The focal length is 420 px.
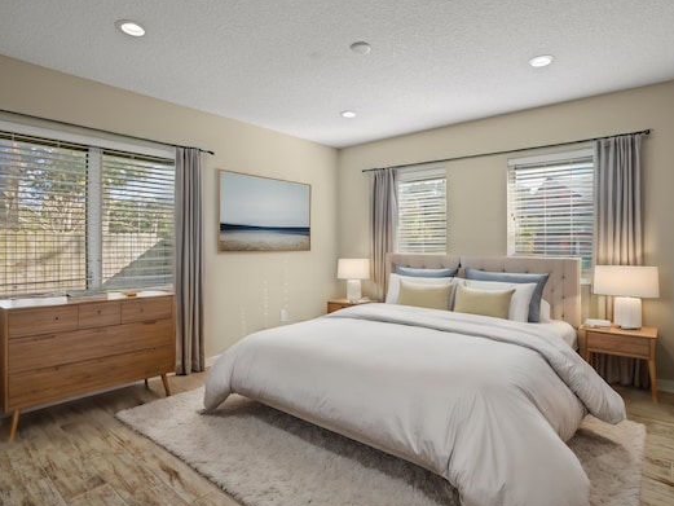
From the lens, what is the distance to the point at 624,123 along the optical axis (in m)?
3.68

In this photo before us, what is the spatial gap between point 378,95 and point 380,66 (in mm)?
606

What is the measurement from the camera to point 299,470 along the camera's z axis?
2.32m

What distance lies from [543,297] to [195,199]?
349cm

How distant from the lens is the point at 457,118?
4515mm

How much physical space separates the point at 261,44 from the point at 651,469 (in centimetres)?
352

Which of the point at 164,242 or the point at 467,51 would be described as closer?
the point at 467,51

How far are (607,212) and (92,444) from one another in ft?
14.4

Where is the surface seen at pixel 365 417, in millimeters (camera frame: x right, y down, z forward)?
(152, 873, 2231)

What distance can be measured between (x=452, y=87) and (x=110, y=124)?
9.83ft

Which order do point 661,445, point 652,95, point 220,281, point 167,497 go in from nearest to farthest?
point 167,497 < point 661,445 < point 652,95 < point 220,281

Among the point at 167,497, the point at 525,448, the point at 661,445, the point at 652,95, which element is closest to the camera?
the point at 525,448

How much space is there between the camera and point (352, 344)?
8.78ft

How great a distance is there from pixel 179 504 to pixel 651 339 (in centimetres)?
347

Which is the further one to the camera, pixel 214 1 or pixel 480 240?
pixel 480 240

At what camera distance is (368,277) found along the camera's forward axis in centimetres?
530

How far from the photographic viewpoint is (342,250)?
5874 millimetres

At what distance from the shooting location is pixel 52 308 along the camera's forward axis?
9.57ft

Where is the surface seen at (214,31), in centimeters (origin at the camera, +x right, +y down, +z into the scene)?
(-80, -144, 271)

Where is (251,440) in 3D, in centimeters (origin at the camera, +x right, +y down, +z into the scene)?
(-54, 119, 267)

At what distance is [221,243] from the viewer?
14.8 feet

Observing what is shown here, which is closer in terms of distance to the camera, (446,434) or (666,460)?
(446,434)

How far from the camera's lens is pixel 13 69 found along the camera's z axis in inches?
123
